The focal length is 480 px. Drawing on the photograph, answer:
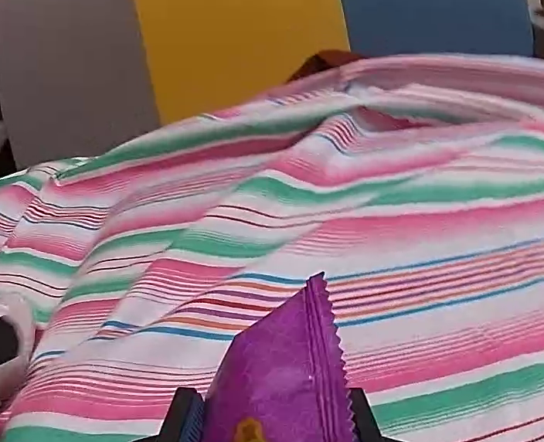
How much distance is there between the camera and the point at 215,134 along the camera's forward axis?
1.220ft

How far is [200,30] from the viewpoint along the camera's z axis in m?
0.827

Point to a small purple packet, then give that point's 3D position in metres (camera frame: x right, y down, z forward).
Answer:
(280, 420), at (0.002, 0.040, 0.089)

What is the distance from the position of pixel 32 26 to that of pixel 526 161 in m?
0.963

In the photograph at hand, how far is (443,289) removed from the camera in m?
0.211

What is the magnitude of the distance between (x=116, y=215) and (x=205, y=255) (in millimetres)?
127

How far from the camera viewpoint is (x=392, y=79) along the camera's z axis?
389 mm

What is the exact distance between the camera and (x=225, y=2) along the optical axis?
80.8 cm

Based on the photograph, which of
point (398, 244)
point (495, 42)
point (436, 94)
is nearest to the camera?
point (398, 244)

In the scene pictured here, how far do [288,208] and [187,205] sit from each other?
0.076 metres

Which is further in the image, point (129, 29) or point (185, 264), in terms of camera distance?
point (129, 29)

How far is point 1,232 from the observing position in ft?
1.145

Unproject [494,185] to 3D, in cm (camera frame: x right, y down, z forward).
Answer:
(13.7, -2.5, 27.1)

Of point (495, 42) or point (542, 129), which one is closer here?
point (542, 129)

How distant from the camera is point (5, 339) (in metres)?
0.167

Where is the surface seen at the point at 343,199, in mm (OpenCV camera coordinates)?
(44, -13, 290)

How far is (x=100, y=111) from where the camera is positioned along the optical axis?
899mm

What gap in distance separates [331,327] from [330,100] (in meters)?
0.290
